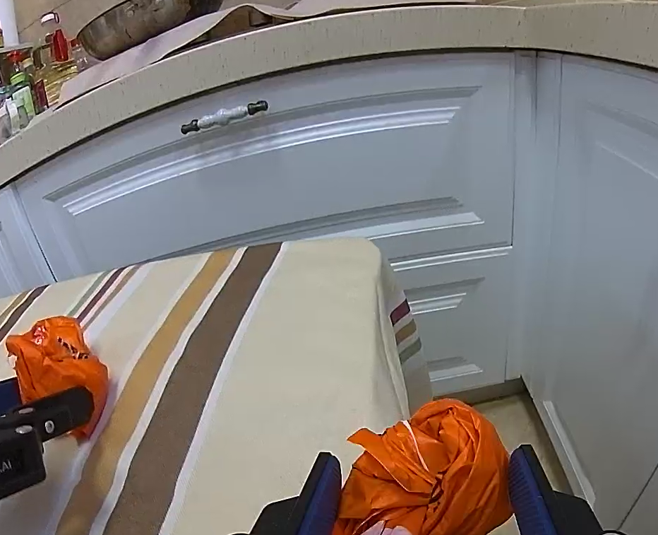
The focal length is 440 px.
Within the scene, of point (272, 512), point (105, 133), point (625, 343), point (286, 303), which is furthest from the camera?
point (105, 133)

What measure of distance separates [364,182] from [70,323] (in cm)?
44.7

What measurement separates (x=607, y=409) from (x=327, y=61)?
1.875ft

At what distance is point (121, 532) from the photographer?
0.136 metres

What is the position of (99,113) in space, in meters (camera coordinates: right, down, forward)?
(-0.328, -0.226, 0.520)

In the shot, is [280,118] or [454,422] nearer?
[454,422]

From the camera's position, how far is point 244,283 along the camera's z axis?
0.285 m

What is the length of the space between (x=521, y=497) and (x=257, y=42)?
0.549m

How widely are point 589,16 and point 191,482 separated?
48.9 centimetres

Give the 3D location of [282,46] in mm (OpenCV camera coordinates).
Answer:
(-71, -277, 495)

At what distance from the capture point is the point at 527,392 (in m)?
0.837

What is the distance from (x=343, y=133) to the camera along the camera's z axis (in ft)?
1.864

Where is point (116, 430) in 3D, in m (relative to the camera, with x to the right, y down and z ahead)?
(-0.111, 0.073, 0.188)

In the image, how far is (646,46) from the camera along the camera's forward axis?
25.6 centimetres

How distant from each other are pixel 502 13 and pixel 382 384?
0.511m

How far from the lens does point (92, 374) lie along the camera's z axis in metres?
0.196

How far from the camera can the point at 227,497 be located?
5.61 inches

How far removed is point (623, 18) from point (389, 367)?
1.186 ft

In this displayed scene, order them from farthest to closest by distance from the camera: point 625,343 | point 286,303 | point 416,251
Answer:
point 416,251 > point 625,343 > point 286,303

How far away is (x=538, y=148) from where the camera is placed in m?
0.558

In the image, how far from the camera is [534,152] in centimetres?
57.0

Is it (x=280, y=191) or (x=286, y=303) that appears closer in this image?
(x=286, y=303)

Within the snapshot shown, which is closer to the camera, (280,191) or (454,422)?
(454,422)
